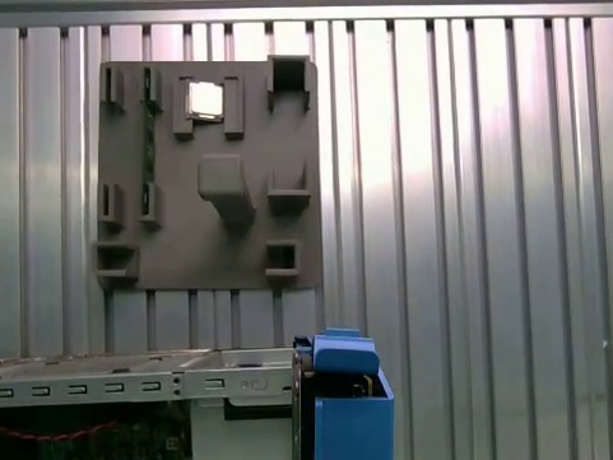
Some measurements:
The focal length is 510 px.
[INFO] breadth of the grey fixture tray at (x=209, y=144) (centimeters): 20.3
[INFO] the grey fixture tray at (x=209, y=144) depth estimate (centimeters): 47.1
